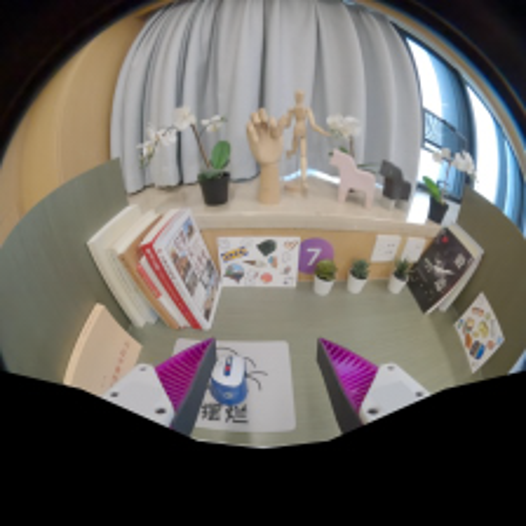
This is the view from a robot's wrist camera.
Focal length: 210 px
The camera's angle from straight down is 53 degrees.
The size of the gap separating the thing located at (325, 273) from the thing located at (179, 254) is 252 millimetres.
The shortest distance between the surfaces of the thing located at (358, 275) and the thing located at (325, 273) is 41 millimetres.
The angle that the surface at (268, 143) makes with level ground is 83 degrees.
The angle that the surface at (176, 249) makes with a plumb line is 13 degrees.
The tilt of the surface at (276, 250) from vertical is 9 degrees.
